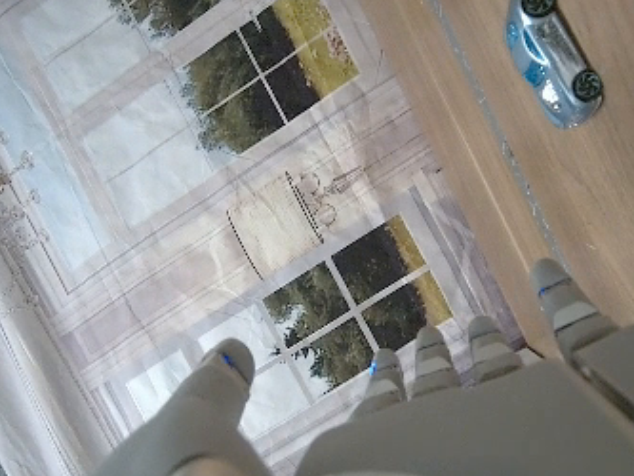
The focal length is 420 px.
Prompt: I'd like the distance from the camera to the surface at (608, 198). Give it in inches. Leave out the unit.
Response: 9.4

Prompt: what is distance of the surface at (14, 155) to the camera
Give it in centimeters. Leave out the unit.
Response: 69.2

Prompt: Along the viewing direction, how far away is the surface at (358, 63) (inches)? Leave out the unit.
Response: 24.2

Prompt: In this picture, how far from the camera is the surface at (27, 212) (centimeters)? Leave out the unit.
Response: 68.4

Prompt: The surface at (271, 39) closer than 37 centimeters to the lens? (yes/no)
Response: No.

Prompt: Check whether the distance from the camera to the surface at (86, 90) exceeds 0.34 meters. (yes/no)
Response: Yes.

